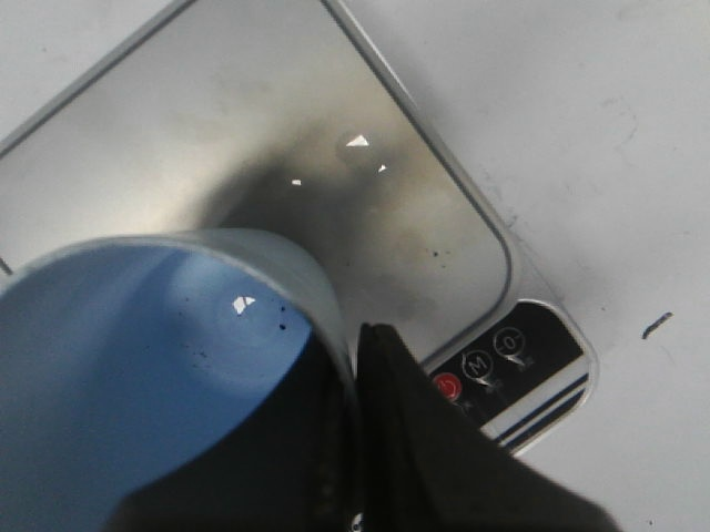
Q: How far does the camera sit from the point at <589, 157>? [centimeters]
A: ~21.5 cm
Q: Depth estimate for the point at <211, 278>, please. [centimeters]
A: ~18.7 cm
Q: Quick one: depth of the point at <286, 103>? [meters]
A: ~0.174 m
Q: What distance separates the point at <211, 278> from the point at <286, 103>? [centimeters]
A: ~6.5 cm
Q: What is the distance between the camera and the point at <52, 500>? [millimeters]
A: ~124 mm
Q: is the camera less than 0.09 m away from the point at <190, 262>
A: nope
